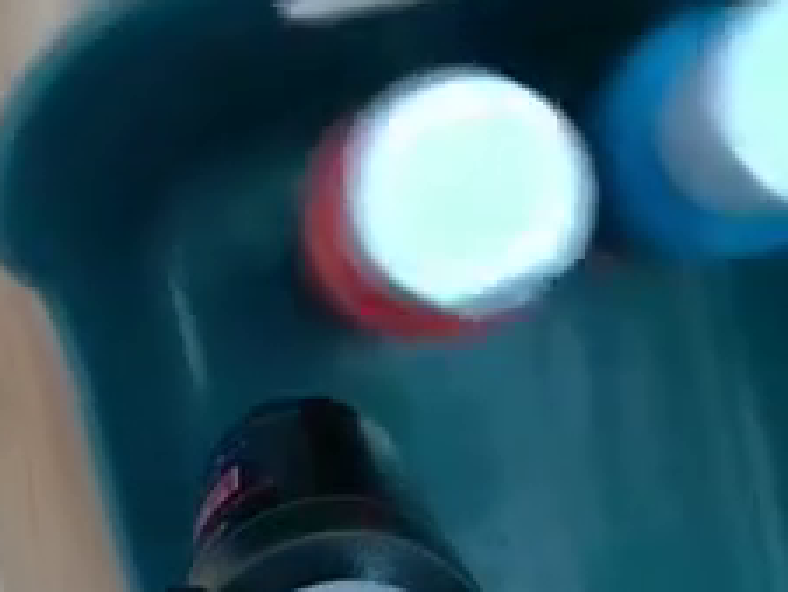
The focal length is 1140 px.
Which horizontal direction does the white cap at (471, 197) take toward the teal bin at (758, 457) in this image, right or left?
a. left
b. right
b. right

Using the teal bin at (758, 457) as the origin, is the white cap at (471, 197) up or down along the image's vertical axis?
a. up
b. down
a. up

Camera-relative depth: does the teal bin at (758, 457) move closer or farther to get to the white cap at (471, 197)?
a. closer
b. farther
a. closer

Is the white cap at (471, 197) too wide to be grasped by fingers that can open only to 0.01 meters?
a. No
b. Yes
b. Yes

